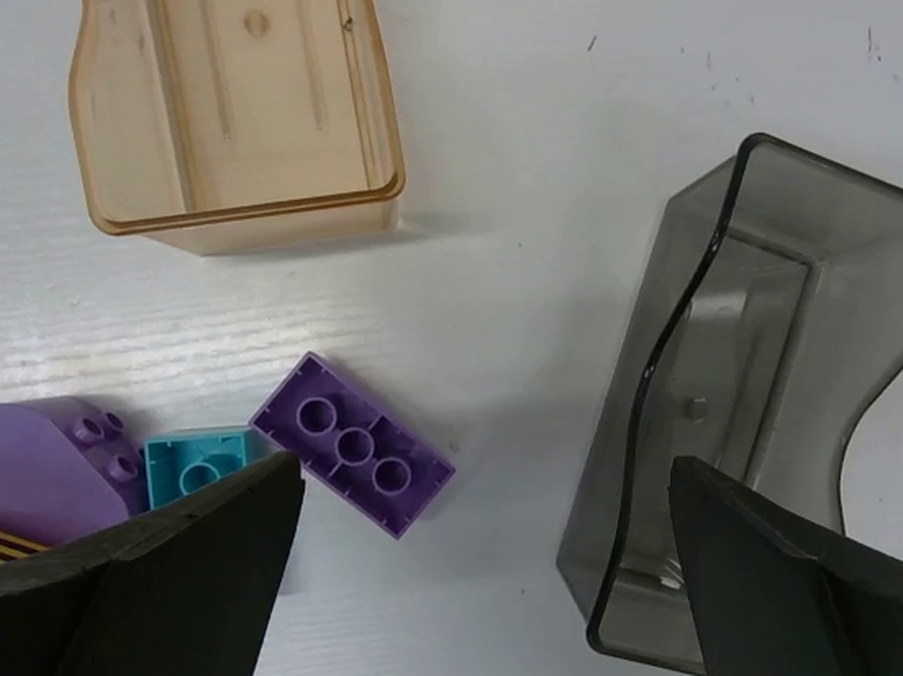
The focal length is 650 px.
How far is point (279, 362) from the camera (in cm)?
23.1
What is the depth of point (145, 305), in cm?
22.3
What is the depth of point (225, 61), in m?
0.22
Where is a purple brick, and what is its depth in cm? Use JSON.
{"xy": [346, 441], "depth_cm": 22.0}
